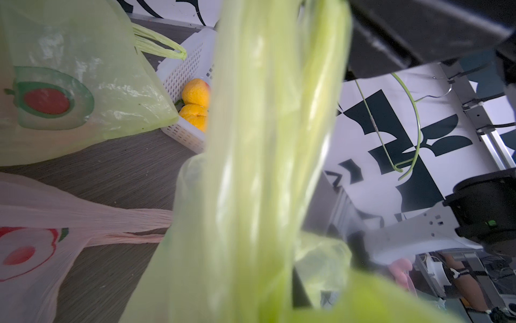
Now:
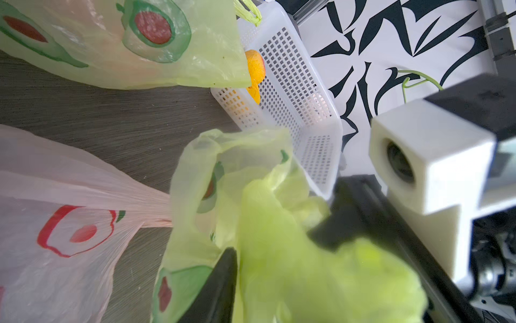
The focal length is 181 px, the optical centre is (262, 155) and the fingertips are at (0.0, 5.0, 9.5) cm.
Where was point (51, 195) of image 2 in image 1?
out of view
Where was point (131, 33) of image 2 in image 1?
[24, 113]
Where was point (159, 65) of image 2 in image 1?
[70, 130]
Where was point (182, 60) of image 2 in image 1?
[92, 120]
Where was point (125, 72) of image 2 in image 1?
[39, 146]
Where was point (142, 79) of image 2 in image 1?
[61, 146]
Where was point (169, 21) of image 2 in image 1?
[63, 91]
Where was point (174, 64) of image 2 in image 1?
[86, 125]
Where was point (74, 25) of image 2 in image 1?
out of view
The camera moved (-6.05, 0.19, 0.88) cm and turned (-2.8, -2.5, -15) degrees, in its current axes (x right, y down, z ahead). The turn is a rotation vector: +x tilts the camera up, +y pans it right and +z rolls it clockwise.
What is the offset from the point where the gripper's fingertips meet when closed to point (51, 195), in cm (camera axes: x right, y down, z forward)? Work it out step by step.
Same point in image 1: out of view, so can't triangulate
Depth ≈ 16.5 cm
Right of the camera ≈ -19.4 cm
Down from the camera ≈ 3.5 cm
Offset = (right, down, depth) − fingertips = (-19.4, 3.5, 16.5) − (0.0, 5.0, 9.5) = (-19.4, -1.5, 7.0) cm
Would closing now pinch that exact spot? no
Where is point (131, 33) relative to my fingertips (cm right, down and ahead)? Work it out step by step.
Same point in image 1: (24, 113)
Lens distortion: small
Without the rotation = (24, 113) rotated by (2.8, 2.5, 15) degrees = (59, 49)
Shift in x = 59 − 131 = -72 px
Pixels from centre = 59 − 262 = -203 px
Depth = (focal length × move right − pixels from centre × move ahead) ÷ shift = (181 × (-6.05) − (-203) × 0.88) ÷ (-72) = (-1095.05 − (-178.64)) ÷ (-72) = -916.41 ÷ (-72) = 12.7 cm
Right of the camera ≈ -9.3 cm
Down from the camera ≈ -8.0 cm
Offset = (right, down, depth) − fingertips = (-9.3, -8.0, 12.7) − (0.0, 5.0, 9.5) = (-9.3, -13.0, 3.2) cm
Would closing now pinch that exact spot? no
